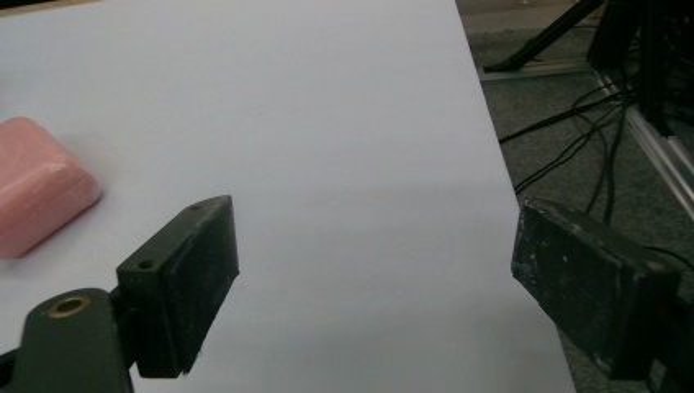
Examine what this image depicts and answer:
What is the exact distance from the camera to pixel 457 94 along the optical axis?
180mm

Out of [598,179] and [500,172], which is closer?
[500,172]

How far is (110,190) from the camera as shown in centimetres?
18.5

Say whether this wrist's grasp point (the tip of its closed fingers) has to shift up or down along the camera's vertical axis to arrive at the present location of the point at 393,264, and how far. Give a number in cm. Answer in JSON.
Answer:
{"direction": "down", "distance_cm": 1.8}

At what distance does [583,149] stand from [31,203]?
1116 millimetres

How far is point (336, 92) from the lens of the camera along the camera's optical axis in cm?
20.2

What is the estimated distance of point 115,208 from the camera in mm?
175

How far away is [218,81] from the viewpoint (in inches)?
9.33

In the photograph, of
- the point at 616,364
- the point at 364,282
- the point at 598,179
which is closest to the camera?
the point at 616,364

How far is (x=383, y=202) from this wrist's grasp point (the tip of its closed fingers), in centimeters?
3.5

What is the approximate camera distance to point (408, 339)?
0.111 meters

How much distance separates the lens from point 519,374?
99 millimetres

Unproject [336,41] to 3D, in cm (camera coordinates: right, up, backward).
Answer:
(-0.7, 10.4, -24.0)

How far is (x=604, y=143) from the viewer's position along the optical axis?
0.947 meters

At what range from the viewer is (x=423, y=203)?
5.57 inches

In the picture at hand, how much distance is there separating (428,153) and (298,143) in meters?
0.064

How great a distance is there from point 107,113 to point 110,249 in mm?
127

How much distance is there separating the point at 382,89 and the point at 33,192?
0.172m

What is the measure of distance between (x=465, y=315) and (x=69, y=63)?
15.07 inches

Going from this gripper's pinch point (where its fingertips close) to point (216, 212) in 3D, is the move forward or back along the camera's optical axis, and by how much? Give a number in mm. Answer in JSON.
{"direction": "back", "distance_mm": 26}

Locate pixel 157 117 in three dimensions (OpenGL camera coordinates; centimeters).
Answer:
(-11.9, 5.0, -22.3)

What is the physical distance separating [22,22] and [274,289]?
0.534 meters

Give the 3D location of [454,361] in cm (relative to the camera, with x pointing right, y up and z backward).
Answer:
(3.2, -4.9, -10.4)

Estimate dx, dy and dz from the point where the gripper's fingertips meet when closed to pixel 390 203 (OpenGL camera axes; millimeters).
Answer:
(9, 3, -32)

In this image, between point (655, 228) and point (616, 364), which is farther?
point (655, 228)

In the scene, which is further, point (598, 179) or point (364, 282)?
point (598, 179)

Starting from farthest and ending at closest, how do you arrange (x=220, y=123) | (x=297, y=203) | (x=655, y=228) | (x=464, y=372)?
(x=655, y=228), (x=220, y=123), (x=297, y=203), (x=464, y=372)
